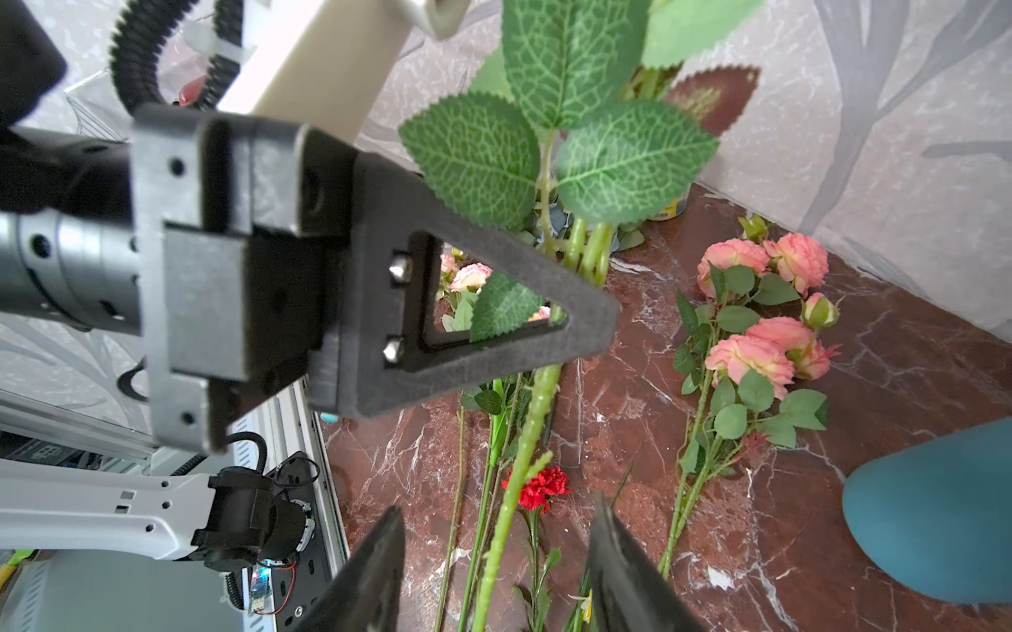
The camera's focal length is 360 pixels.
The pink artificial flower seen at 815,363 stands 1.9 inches high.
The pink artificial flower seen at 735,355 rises 2.7 inches from the table.
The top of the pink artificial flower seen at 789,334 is 2.2 inches above the table.
